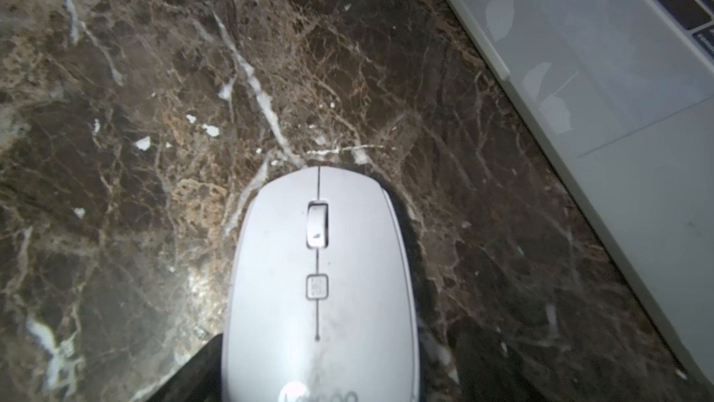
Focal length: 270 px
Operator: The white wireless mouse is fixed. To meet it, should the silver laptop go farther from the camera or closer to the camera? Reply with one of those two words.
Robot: closer
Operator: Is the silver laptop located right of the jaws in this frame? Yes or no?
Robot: yes
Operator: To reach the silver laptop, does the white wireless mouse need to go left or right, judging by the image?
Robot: right
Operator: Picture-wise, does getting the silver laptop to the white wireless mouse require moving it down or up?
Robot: down
